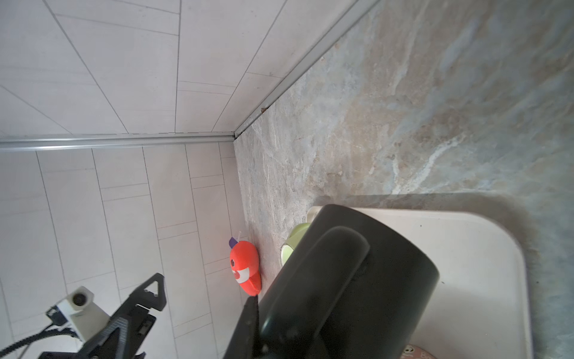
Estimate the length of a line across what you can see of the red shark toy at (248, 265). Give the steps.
Actual span ≈ 8.6 cm
Endpoints: (231, 267), (258, 265)
Apparent span = √((258 − 231)² + (267 − 265)²) = 27 px
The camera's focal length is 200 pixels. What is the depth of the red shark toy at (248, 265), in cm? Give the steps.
Distance = focal length × actual span ÷ apparent span = 200 × 8.6 ÷ 27 = 63.7 cm
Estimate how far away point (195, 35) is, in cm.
27.7
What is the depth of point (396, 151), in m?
0.236
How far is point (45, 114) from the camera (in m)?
0.424
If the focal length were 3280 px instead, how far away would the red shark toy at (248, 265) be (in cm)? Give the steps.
Distance = focal length × actual span ÷ apparent span = 3280 × 8.6 ÷ 27 = 1044.7 cm
